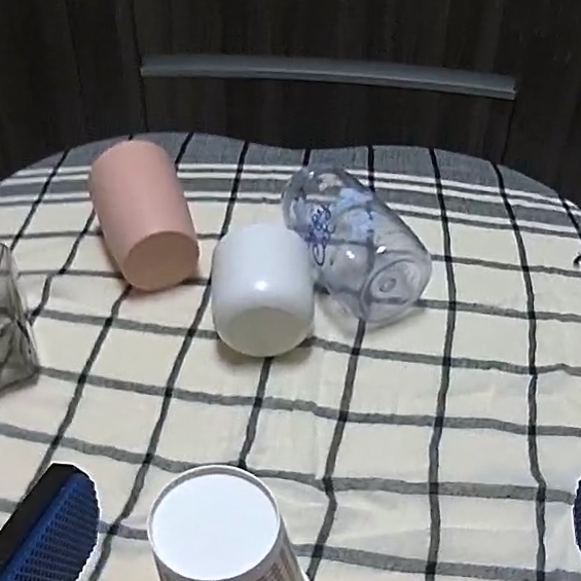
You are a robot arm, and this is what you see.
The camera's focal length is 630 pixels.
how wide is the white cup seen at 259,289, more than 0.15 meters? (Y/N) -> N
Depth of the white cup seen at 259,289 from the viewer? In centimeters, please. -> about 38.0 centimeters
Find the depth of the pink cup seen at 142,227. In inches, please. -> about 16.7 inches
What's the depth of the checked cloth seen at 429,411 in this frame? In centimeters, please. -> about 38.6 centimeters
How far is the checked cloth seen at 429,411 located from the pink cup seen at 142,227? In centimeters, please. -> about 23.0 centimeters
